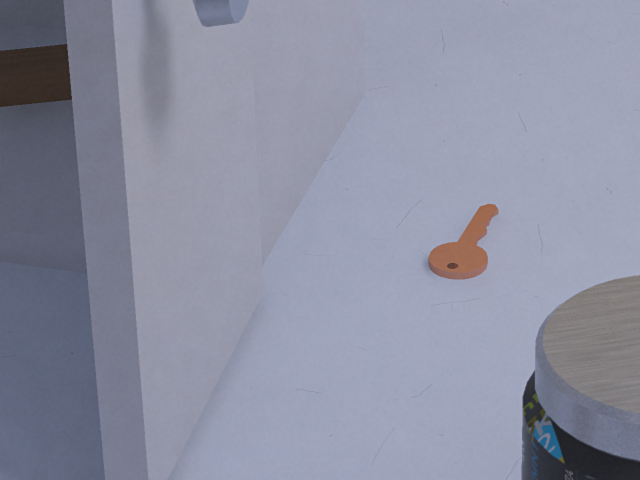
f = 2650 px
From the camera, how far is the key near x=464, y=250? Tell me briefly.
The key near x=464, y=250 sits 935 mm from the camera.

How far is it from the spot at pixel x=198, y=407 over to the key near x=464, y=250? Use a full sentence.
The 3D distance between the spot at pixel x=198, y=407 and the key near x=464, y=250 comes to 134 mm.

How far away from the viewer does the spot at pixel x=198, y=407 sit? Use a full sentence.
The spot at pixel x=198, y=407 is at a depth of 850 mm.

Which one is closer to the lens, the spot at pixel x=583, y=213 or the spot at pixel x=584, y=390, in this image? Use a full sentence.
When the spot at pixel x=583, y=213 and the spot at pixel x=584, y=390 are compared by distance to the camera, the closer is the spot at pixel x=584, y=390.

Tell me the distance from the camera to the spot at pixel x=511, y=192. Use a full sentence.
The distance from the camera to the spot at pixel x=511, y=192 is 975 mm.

